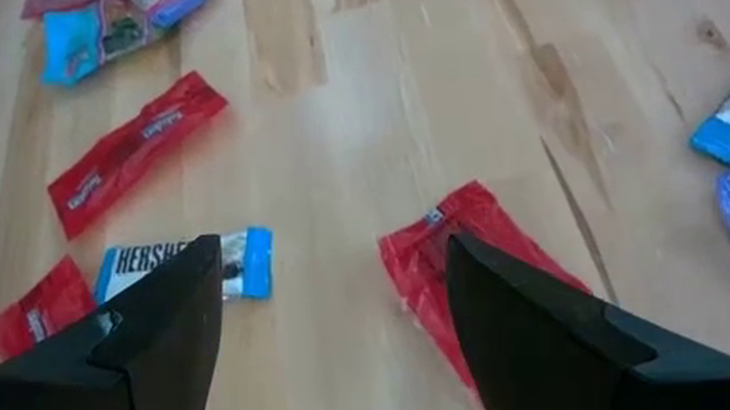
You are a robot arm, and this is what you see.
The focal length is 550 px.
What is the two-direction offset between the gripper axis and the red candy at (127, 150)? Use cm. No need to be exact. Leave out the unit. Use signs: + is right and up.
[-11, -4]

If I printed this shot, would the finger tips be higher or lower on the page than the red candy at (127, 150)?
lower

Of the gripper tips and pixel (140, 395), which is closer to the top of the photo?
the gripper tips

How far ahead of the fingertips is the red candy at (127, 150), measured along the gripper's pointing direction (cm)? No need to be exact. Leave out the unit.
19

